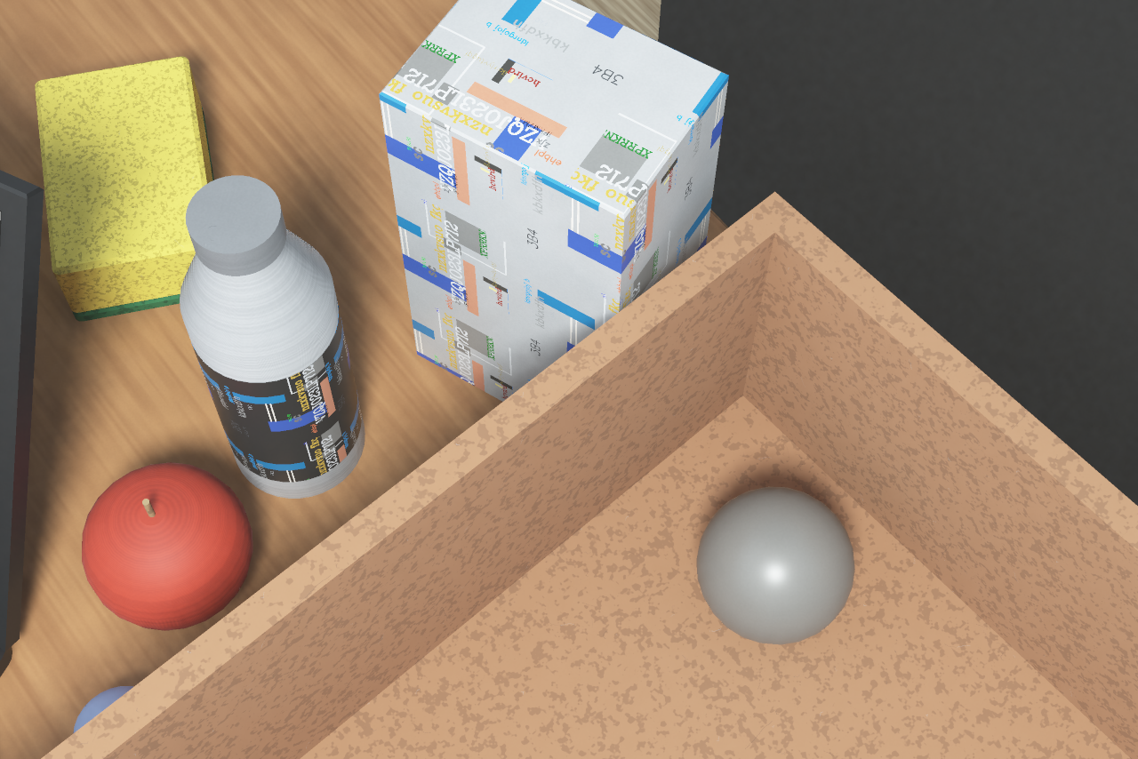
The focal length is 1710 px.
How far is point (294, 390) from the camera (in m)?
0.59
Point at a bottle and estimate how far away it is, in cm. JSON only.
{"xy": [269, 341], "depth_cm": 56.6}
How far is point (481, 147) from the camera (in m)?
0.54
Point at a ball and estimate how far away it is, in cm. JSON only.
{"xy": [775, 565], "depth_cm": 59.1}
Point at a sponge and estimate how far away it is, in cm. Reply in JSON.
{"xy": [122, 183], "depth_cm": 68.9}
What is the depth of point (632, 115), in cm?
54.4
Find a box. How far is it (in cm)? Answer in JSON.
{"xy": [542, 179], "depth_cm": 53.4}
